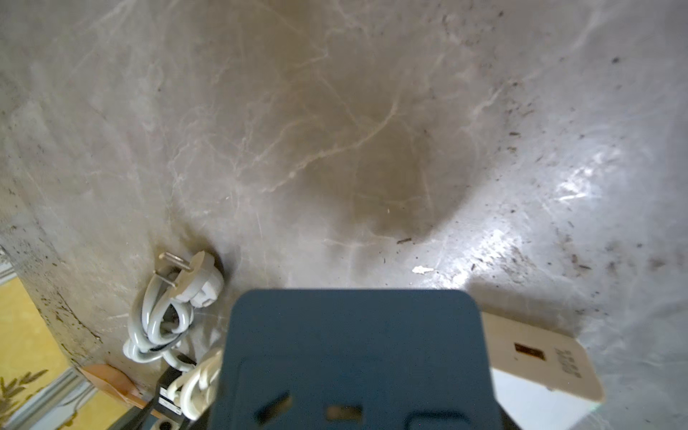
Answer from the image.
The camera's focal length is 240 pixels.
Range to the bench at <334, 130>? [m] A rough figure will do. around 0.11 m
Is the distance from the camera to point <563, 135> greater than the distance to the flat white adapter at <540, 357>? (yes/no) no
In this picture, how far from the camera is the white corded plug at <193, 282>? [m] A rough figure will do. around 0.16 m
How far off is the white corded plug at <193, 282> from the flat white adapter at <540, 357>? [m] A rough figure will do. around 0.20 m
